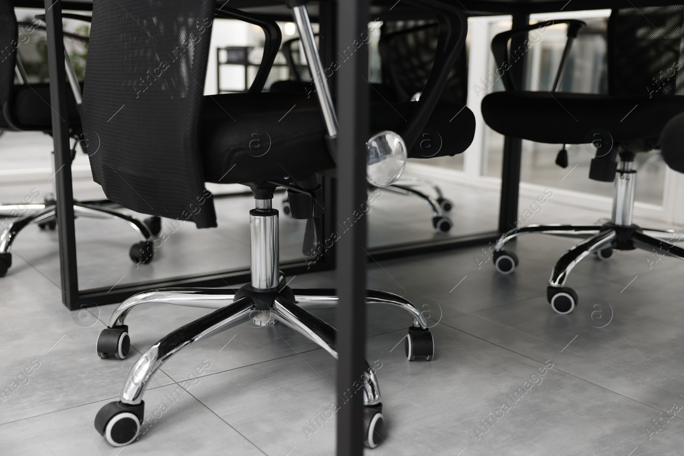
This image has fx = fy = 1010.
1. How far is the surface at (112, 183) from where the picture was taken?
roughly 1.74 m
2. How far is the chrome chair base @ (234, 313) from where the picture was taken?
roughly 1.84 m
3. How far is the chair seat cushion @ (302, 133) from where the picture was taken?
roughly 1.63 m
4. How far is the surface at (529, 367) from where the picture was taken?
roughly 1.97 m
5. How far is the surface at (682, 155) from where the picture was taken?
roughly 1.56 m
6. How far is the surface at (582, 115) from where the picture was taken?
roughly 2.27 m
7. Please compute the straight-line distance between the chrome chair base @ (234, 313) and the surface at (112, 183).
roughly 0.32 m
